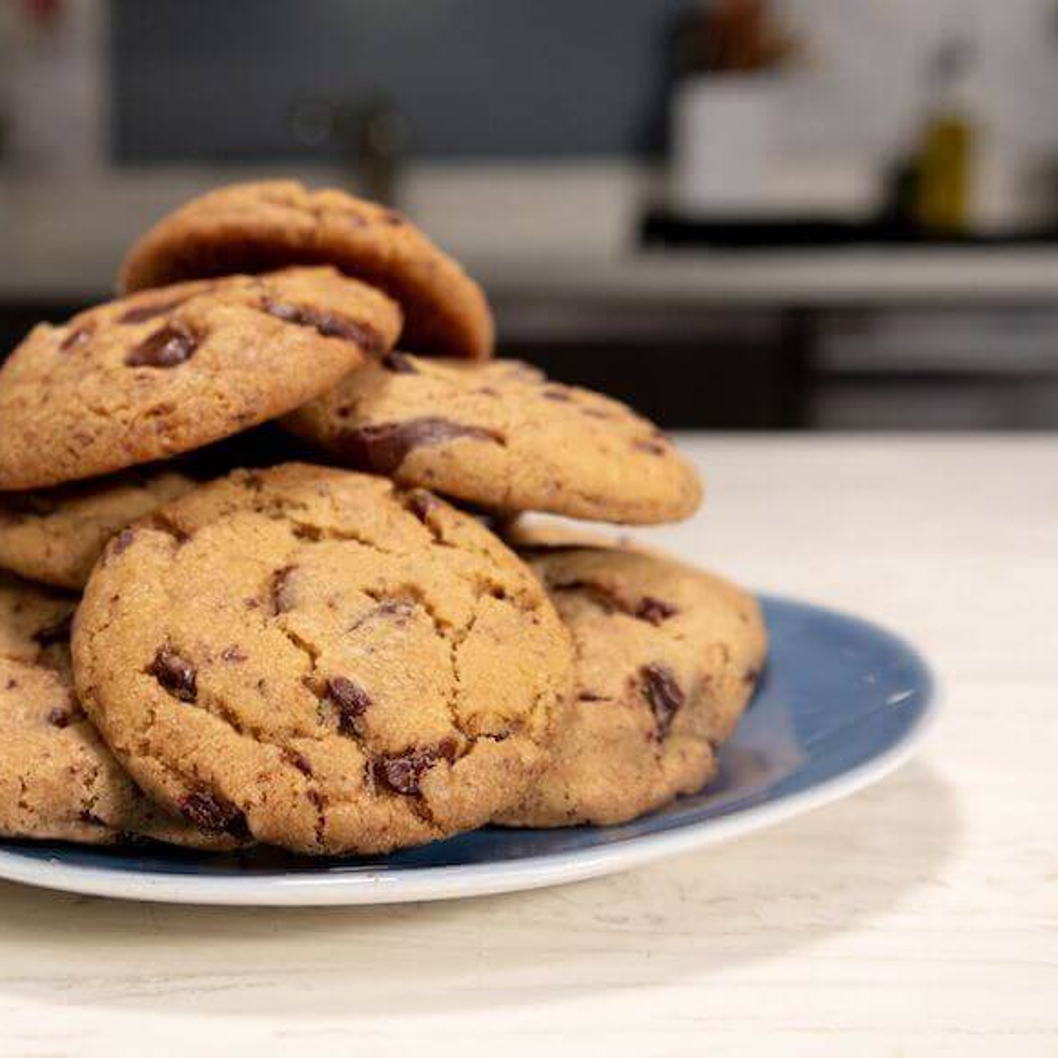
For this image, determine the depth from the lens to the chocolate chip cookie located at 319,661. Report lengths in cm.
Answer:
38.8 cm
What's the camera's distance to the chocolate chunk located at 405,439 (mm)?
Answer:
425 mm
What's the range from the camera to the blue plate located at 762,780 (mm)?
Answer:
416 mm
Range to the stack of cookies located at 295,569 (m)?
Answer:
0.404 m
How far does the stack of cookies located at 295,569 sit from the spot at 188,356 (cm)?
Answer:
4.0 cm
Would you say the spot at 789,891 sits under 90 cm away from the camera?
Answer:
yes
